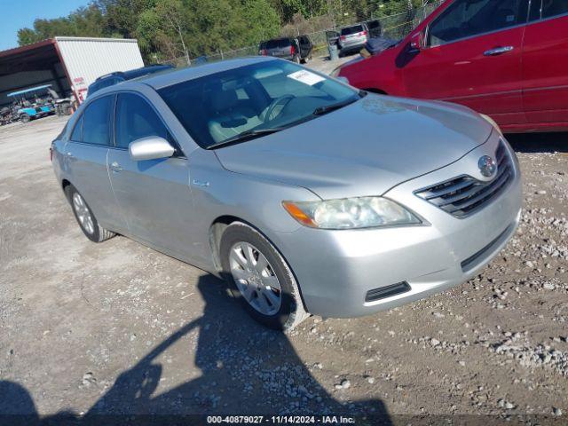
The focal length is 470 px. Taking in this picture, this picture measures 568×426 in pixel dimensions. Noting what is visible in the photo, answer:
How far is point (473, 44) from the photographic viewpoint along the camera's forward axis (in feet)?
15.9

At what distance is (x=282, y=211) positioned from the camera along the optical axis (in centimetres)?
258

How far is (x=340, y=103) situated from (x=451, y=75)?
2.05m

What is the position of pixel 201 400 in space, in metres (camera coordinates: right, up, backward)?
(-0.46, -1.05, -2.66)

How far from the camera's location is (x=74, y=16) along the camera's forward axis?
262 ft

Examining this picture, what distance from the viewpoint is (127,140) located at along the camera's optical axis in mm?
3922

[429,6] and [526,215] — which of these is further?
[429,6]

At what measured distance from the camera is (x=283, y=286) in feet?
9.08

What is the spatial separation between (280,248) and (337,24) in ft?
163

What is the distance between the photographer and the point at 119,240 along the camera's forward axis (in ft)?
17.6

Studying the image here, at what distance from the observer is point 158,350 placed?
3207 millimetres

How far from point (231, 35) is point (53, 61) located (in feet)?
56.2

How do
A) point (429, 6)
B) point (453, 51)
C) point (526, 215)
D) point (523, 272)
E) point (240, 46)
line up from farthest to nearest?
1. point (240, 46)
2. point (429, 6)
3. point (453, 51)
4. point (526, 215)
5. point (523, 272)

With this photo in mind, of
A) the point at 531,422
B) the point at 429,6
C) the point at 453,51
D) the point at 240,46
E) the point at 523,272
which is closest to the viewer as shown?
the point at 531,422

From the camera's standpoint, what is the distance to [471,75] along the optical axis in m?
4.96

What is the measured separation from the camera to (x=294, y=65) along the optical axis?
14.4ft

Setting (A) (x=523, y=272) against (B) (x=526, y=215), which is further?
(B) (x=526, y=215)

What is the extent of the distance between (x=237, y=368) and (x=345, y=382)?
67 cm

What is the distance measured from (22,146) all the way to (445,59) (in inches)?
652

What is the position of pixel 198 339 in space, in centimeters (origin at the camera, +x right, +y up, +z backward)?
(-58, -86, -321)

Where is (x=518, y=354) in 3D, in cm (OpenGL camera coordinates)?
(124, -75, -252)

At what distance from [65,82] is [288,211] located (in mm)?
47530

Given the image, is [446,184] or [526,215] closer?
[446,184]
